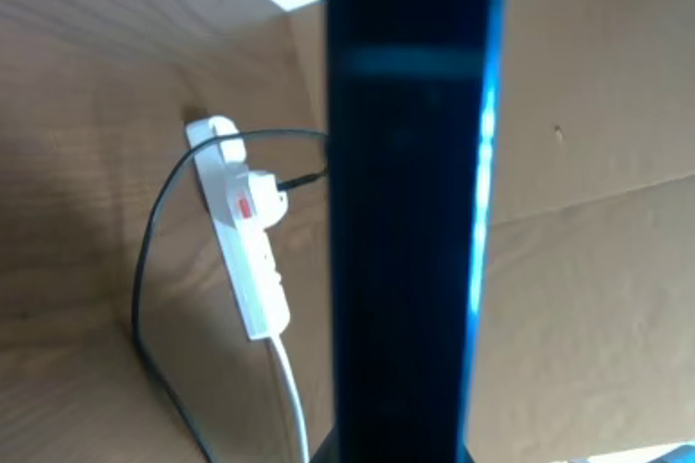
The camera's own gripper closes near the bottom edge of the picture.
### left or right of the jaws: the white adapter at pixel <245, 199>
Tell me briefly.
Left for the white adapter at pixel <245, 199>.

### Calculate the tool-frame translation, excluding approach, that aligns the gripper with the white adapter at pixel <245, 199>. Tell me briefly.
Go 14 centimetres to the left and 12 centimetres down.

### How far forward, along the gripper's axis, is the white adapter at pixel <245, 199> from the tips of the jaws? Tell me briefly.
About 41 centimetres along the axis.

